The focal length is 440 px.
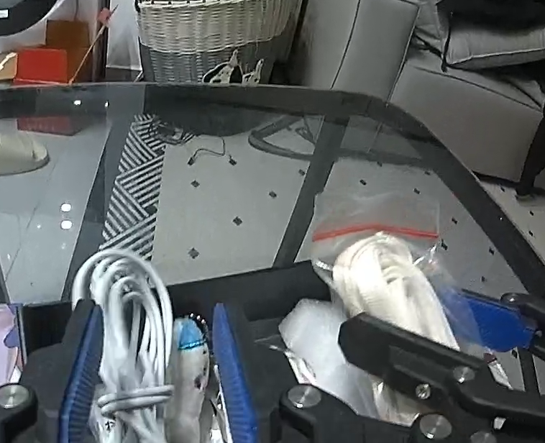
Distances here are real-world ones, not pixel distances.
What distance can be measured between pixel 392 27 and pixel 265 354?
111.9cm

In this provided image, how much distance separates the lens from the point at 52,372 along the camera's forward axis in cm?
8.0

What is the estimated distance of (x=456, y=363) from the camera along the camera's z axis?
0.376ft

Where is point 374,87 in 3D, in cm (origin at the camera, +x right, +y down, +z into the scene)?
(29.5, -35.7, 116.0)

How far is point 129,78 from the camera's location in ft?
4.058

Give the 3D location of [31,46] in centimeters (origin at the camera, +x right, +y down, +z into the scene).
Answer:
(-68.4, -51.9, 107.8)

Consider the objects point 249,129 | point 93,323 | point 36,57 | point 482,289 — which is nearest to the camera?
point 93,323

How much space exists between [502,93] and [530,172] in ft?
1.169

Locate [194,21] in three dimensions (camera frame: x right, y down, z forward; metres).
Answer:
(-0.162, -0.458, 0.929)

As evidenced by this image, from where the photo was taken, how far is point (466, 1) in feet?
3.750

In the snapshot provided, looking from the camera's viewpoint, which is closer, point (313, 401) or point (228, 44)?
point (313, 401)

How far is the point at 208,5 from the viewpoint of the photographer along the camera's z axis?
2.979 ft

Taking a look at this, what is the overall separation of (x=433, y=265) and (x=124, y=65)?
1295 millimetres

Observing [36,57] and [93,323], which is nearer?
[93,323]

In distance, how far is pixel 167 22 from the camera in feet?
3.041

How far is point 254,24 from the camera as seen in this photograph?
1.020 meters

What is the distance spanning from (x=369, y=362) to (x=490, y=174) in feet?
4.902

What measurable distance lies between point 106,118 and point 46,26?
0.898 m

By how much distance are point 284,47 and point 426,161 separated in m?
0.907

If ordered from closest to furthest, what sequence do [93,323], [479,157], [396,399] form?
[93,323] < [396,399] < [479,157]

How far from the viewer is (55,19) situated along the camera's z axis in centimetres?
104.8

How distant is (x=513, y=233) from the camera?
0.447 m

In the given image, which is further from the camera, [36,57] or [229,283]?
[36,57]
